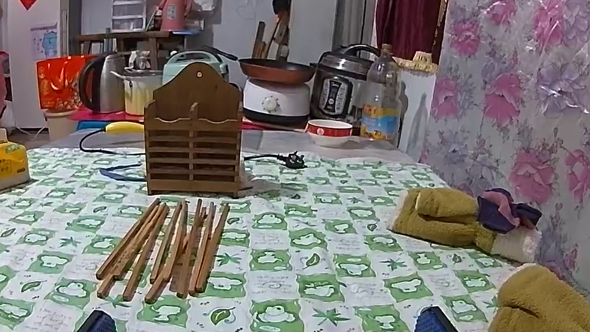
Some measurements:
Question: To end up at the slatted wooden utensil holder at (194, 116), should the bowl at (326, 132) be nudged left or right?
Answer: left

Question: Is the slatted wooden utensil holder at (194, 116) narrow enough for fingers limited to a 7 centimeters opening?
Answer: no

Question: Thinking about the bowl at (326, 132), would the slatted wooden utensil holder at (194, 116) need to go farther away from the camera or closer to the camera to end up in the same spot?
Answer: farther

